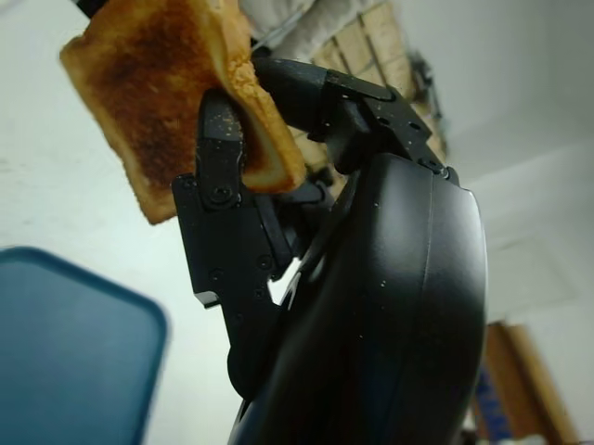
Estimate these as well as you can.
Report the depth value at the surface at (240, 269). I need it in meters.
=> around 0.07 metres
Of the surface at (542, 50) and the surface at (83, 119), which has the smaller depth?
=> the surface at (83, 119)
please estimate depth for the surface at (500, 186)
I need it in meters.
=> around 2.87 metres
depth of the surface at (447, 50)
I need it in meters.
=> around 2.79 metres
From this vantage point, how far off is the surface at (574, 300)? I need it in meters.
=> around 2.65 metres
